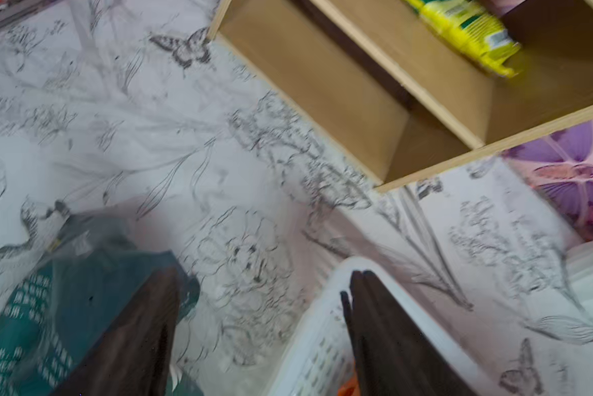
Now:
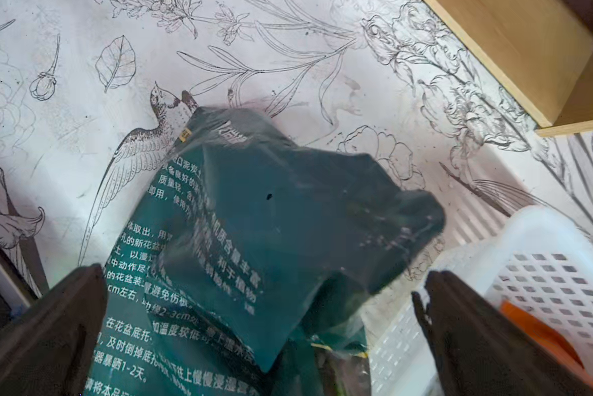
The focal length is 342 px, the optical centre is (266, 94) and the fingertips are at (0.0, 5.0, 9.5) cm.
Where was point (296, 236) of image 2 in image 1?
[105, 327]
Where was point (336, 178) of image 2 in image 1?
[143, 274]
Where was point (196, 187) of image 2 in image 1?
[47, 299]
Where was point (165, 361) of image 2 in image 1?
out of view
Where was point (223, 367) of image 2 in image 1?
out of view
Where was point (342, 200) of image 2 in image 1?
[134, 295]
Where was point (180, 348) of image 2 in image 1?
out of view
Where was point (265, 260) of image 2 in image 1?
[82, 352]
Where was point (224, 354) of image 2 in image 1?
out of view
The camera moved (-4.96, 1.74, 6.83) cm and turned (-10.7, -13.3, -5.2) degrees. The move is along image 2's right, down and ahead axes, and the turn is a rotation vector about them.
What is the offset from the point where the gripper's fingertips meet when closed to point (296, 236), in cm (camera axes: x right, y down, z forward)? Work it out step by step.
Match in image 1: (105, 327)
Lens distortion: small
Corrected for the turn = (105, 327) rotated by (10.7, 13.3, 5.2) degrees = (190, 221)
Shift in x = 190 - 296 = -106 px
Pixels from centre = 190 - 266 = -76 px
Depth = (focal length * move right - pixels from centre * move ahead) / shift = (342 * (-4.96) - (-76) * 6.83) / (-106) = (-1696.32 - (-519.08)) / (-106) = -1177.24 / (-106) = 11.1 cm
Right of the camera: about 1.0 cm
Down from the camera: about 4.3 cm
From the fingertips = (right, down, depth) - fingertips = (1.0, 4.3, 11.1) - (0.0, 5.0, 9.5) = (1.0, -0.7, 1.6) cm
Between the fingers? no
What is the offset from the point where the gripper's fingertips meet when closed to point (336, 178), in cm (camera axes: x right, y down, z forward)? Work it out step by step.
Match in image 1: (143, 274)
Lens distortion: small
Corrected for the turn = (143, 274) rotated by (10.7, 13.3, 5.2) degrees = (222, 185)
Shift in x = 222 - 336 = -114 px
Pixels from centre = 222 - 266 = -44 px
Depth = (focal length * move right - pixels from centre * move ahead) / shift = (342 * (-4.96) - (-44) * 6.83) / (-114) = (-1696.32 - (-300.52)) / (-114) = -1395.8 / (-114) = 12.2 cm
Right of the camera: about 2.5 cm
Down from the camera: about 2.8 cm
From the fingertips = (right, down, depth) - fingertips = (2.5, 2.8, 12.2) - (0.0, 5.0, 9.5) = (2.5, -2.2, 2.7) cm
Between the fingers? no
